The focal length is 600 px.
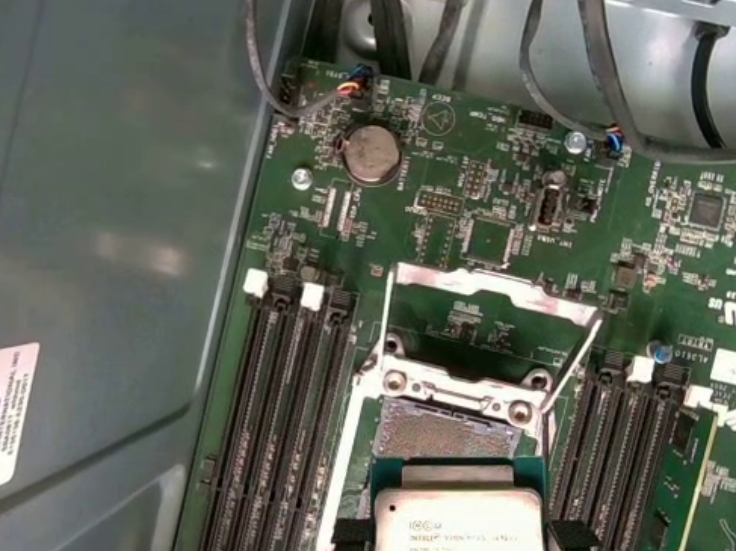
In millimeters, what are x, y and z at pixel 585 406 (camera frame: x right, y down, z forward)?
(78, 47, 208)

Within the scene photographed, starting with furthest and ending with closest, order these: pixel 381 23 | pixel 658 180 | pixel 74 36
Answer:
pixel 381 23, pixel 658 180, pixel 74 36

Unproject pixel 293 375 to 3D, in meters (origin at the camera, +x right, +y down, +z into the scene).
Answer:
(-0.027, 0.037, 0.223)

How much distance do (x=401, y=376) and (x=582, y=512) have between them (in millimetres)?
83

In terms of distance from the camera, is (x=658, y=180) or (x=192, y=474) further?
(x=192, y=474)

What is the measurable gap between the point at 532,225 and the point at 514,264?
0.62 inches

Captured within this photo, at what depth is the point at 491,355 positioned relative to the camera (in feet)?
0.709

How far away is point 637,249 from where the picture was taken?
0.688 ft

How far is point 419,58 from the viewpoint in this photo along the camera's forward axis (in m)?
0.235

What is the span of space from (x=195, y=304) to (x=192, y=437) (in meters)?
0.056

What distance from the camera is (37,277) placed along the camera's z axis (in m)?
0.123

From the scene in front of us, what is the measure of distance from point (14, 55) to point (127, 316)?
0.078 m

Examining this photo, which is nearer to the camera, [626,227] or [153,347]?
[153,347]

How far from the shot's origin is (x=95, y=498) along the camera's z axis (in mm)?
170

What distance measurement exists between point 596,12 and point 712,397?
0.467ft

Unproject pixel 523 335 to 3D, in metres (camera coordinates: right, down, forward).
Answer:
(0.057, 0.022, 0.214)

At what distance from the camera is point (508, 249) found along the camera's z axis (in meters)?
0.216

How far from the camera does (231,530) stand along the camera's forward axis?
0.228 m

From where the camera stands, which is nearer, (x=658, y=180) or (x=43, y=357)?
(x=43, y=357)

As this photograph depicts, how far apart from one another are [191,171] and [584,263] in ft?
0.448

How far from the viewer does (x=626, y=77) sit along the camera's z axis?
0.221m

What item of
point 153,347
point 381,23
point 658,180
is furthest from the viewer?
point 381,23

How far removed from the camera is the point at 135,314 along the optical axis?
16.7cm
